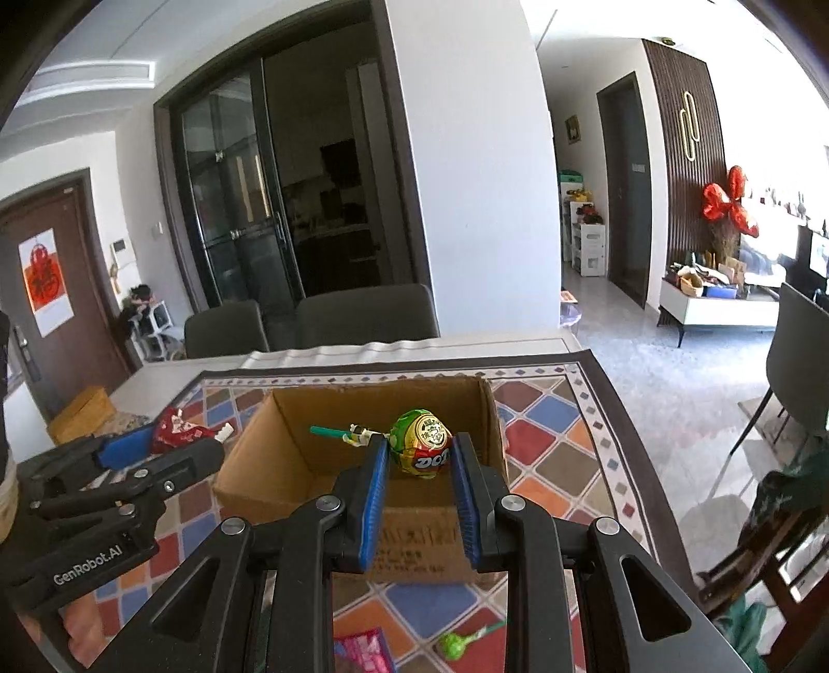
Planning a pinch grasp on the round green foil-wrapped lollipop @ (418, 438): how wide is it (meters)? ~0.024 meters
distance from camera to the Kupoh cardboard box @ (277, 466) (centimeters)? ~31.1 centimeters
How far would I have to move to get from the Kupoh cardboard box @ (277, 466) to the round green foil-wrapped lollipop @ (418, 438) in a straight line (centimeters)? ~26.7 centimeters
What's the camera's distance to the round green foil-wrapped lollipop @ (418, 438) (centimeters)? ~11.2 centimeters
